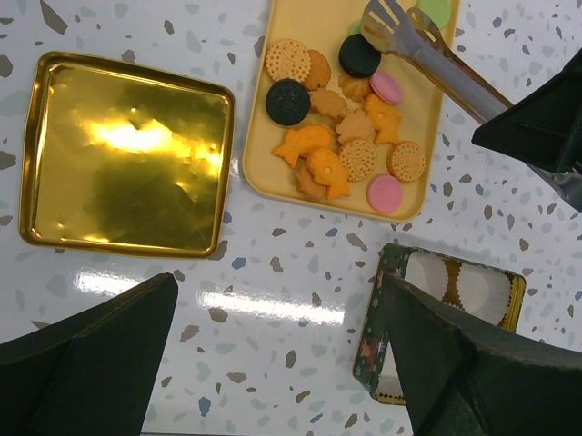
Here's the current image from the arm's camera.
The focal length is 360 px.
What's the 3D distance point (325,392) to point (210,29)? [centimetres] Answer in JSON.
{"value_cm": 41.6}
Which one is less deep in the scene, point (210,29) or point (566,200)? Answer in JSON.
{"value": "point (566,200)"}
Compute the depth of point (340,413) in camera coordinates. [centimetres] Answer in JSON.
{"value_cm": 41.7}
Tell me how far into the scene point (352,183) sits, measured from the camera. [centimetres] Answer in JSON.
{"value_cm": 40.5}
Determine whether point (18,284) is positioned at a distance of less than 80 centimetres from the camera. Answer in JSON.
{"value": true}
Please determine how far apart point (352,183) and point (457,192) are. [centimetres] Answer in JSON.
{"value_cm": 14.9}
Tell me the distance from the camera to point (325,392). [centimetres] Answer in JSON.
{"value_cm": 41.0}
distance point (566,200) and point (340,413)
[centimetres] Answer in JSON.
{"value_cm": 32.6}
